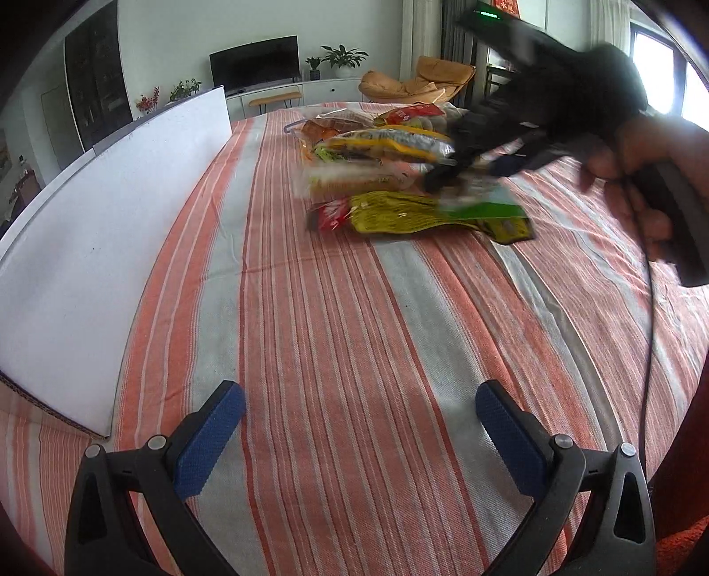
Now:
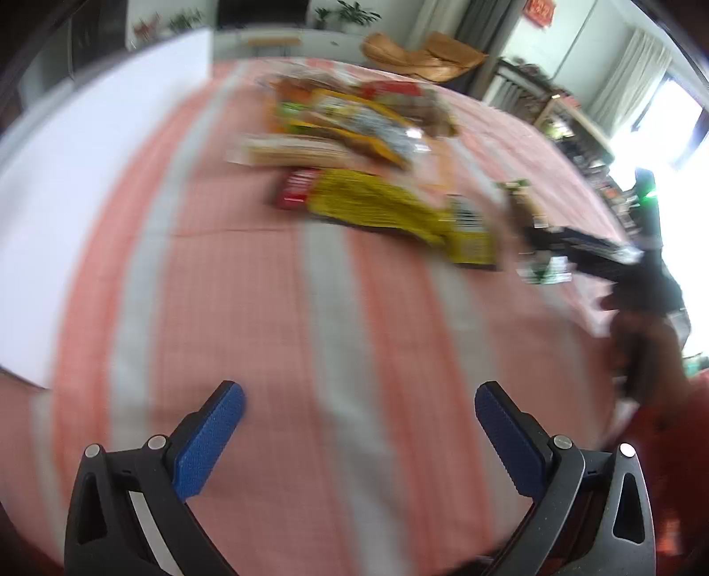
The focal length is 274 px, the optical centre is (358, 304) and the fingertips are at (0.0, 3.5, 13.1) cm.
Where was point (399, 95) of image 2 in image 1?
[423, 117]
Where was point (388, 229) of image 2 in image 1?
[433, 229]
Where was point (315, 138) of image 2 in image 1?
[353, 167]
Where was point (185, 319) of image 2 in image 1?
[263, 348]
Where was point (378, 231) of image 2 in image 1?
[424, 233]
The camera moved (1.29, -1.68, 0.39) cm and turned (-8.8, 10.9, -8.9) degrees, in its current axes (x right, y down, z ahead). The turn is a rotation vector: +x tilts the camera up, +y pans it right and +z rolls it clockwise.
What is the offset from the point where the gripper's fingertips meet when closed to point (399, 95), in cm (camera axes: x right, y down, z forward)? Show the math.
In image 1: (423, 117)
Lens distortion: too large to triangulate
Depth by eye ≈ 21.8 cm
Right of the camera ≈ 4.3 cm
Down from the camera ≈ -21.5 cm
From the fingertips = (right, down, depth) - fingertips = (4.3, -21.5, 21.8) - (0.0, 3.5, 13.1) = (4.3, -25.0, 8.7) cm
Between the fingers? no
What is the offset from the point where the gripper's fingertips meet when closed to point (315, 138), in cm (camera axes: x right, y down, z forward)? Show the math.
In image 1: (353, 167)
Lens distortion: too large to triangulate
Depth by eye ≈ 18.8 cm
Right of the camera ≈ -3.4 cm
Down from the camera ≈ -13.3 cm
From the fingertips = (right, down, depth) - fingertips = (-3.4, -13.3, 18.8) - (0.0, 3.5, 13.1) = (-3.4, -16.8, 5.7) cm
Between the fingers? no
